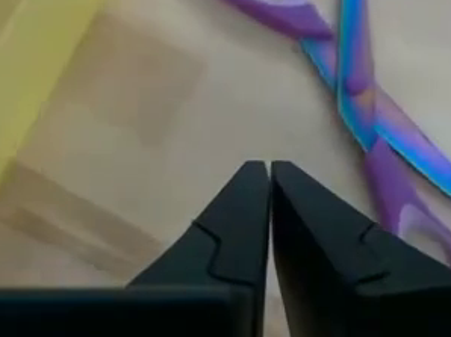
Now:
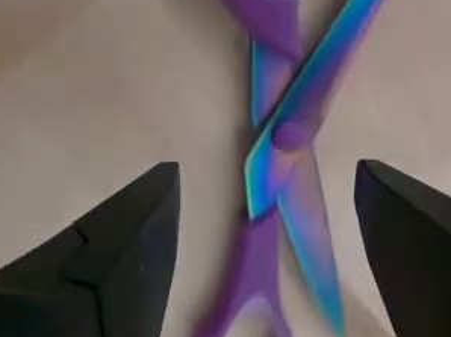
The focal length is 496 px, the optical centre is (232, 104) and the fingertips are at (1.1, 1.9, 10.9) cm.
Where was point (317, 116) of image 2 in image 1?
[367, 63]
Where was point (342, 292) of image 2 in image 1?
out of view
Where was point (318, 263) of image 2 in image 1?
[440, 171]
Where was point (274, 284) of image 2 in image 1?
[416, 198]
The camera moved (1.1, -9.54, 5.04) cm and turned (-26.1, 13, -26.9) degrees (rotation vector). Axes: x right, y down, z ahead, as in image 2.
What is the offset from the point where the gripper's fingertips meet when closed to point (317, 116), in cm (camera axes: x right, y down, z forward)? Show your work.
Same point in image 1: (367, 63)
Lens distortion: small
Without the rotation = (367, 63) rotated by (26.1, -13, 26.9) degrees = (323, -127)
Disparity in y = -127 − 116 = -243 px
Pixels from centre = -127 − 104 = -231 px
Depth = (focal length × move down − pixels from centre × move ahead) ÷ disparity = (496 × (-9.54) − (-231) × 5.04) ÷ (-243) = (-4731.84 − (-1164.24)) ÷ (-243) = -3567.6 ÷ (-243) = 14.7 cm
Right of the camera = (x − centre x) × depth ÷ focal length = (317 − 232) × 14.7 ÷ 496 = 2.5 cm
Down from the camera = (y − centre y) × depth ÷ focal length = (116 − 104) × 14.7 ÷ 496 = 0.4 cm
From the fingertips = (right, down, depth) − fingertips = (2.5, 0.4, 14.7) − (1.1, 1.9, 10.9) = (1.4, -1.5, 3.8) cm
Between the fingers? no
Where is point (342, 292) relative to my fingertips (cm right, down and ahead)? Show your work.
Same point in image 1: out of view, so can't triangulate
Depth by eye ≈ 17.7 cm
Right of the camera = (x − centre x) × depth ÷ focal length = (342 − 232) × 17.7 ÷ 496 = 3.9 cm
Down from the camera = (y − centre y) × depth ÷ focal length = (292 − 104) × 17.7 ÷ 496 = 6.7 cm
From the fingertips = (right, down, depth) − fingertips = (3.9, 6.7, 17.7) − (1.1, 1.9, 10.9) = (2.8, 4.8, 6.8) cm
Between the fingers? no
